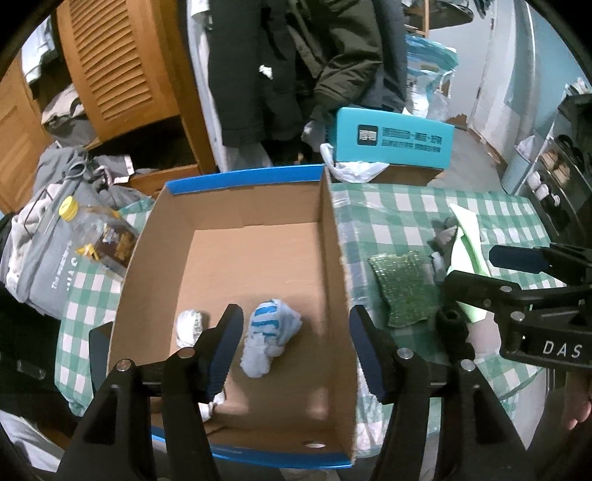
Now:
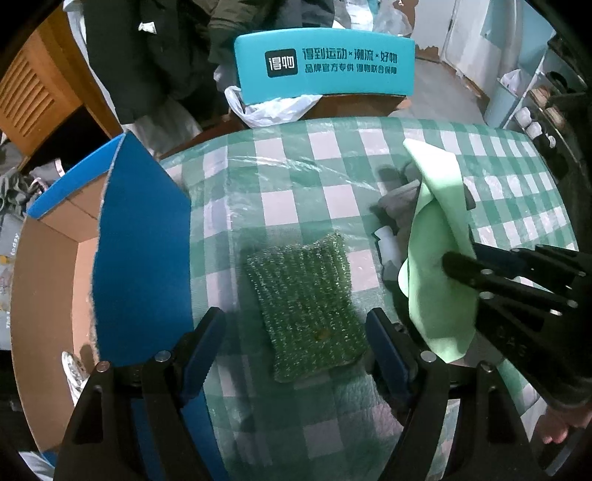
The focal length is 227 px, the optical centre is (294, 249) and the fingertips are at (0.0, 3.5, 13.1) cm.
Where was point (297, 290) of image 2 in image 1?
[398, 277]
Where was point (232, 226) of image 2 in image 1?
[359, 239]
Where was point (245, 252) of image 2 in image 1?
[368, 254]
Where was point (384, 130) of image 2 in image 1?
[435, 196]
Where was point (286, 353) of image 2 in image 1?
[395, 308]
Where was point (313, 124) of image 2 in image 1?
[396, 188]
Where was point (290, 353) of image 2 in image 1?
[397, 309]
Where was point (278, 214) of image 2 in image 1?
[382, 237]
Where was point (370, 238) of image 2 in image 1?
[428, 258]
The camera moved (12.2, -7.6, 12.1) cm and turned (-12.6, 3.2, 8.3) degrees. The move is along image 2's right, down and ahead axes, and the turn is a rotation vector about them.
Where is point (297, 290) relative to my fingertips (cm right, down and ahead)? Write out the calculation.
Same point in image 1: (398, 277)
Lens distortion: too large to triangulate
Depth ≈ 16.9 cm
Right of the camera = (x − centre x) × depth ÷ focal length = (297 − 294) × 16.9 ÷ 227 = 0.2 cm
Down from the camera = (y − centre y) × depth ÷ focal length = (290 − 249) × 16.9 ÷ 227 = 3.1 cm
From the fingertips = (right, down, depth) − fingertips = (0.2, 3.1, 16.9) − (0.0, 3.5, 13.1) = (0.2, -0.4, 3.8) cm
Between the fingers? no
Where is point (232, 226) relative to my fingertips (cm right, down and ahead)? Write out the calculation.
Same point in image 1: (359, 239)
Lens distortion: small
Without the rotation = (359, 239) rotated by (12.6, -3.2, -8.3) degrees = (342, 180)
Disparity in x = 342 − 232 = 110 px
Pixels from centre = 342 − 294 = 48 px
Depth = (focal length × move right − pixels from centre × move ahead) ÷ disparity = (227 × 12.2 − 48 × 12.1) ÷ 110 = (2769.4 − 580.8) ÷ 110 = 2188.6 ÷ 110 = 19.9 cm
Right of the camera ≈ -5.6 cm
Down from the camera ≈ -2.0 cm
From the fingertips = (right, down, depth) − fingertips = (-5.6, -2.0, 19.9) − (0.0, 3.5, 13.1) = (-5.6, -5.5, 6.8) cm
Between the fingers? no
